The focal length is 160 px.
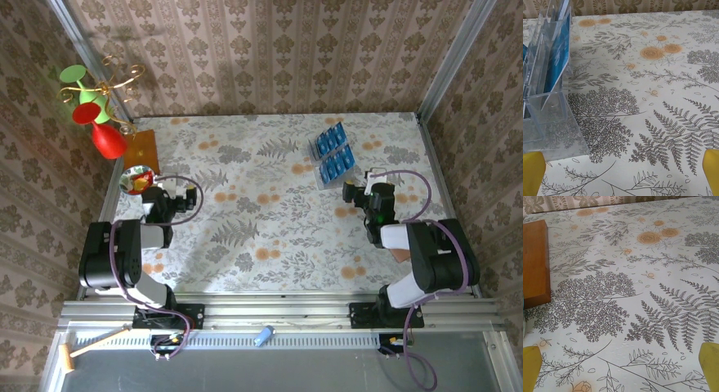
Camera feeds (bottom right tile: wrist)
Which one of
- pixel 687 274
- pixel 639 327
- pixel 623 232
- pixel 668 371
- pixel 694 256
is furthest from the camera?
pixel 623 232

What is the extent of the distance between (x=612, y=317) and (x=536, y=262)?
14.9cm

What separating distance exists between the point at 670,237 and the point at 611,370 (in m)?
0.23

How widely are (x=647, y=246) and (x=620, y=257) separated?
0.173 feet

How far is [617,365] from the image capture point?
15.1cm

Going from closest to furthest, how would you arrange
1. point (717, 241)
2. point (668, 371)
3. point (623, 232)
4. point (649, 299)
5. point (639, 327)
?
point (668, 371) < point (639, 327) < point (649, 299) < point (717, 241) < point (623, 232)

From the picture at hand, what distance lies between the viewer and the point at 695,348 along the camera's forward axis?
0.513ft

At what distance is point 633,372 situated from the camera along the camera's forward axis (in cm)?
14.6

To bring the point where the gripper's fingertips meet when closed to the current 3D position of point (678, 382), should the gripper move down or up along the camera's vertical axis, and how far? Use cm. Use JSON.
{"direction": "down", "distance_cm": 4.3}

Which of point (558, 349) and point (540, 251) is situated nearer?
point (558, 349)

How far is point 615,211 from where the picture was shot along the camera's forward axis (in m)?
0.36

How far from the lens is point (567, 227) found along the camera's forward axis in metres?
0.33

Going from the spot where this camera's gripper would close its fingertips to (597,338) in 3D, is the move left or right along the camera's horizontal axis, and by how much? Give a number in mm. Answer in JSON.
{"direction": "left", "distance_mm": 24}

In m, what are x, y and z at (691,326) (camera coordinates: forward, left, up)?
(0.172, -0.076, -0.035)

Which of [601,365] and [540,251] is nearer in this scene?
[601,365]

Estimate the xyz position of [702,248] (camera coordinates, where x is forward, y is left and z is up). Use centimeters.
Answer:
(25.3, -12.9, 7.1)

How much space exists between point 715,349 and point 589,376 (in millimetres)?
112

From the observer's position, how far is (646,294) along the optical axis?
20.3cm

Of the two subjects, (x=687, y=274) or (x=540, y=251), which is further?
(x=540, y=251)

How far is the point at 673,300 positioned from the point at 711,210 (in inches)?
10.05

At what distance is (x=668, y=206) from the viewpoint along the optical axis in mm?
357

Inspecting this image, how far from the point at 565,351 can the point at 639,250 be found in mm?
186

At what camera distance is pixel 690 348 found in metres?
0.16

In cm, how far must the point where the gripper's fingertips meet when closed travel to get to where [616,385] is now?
6.7

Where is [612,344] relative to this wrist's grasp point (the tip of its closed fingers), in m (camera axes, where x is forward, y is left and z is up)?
(0.071, 0.008, -0.018)

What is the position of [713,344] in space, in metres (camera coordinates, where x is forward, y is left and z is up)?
(0.087, -0.050, -0.027)

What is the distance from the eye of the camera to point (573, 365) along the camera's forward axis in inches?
6.07
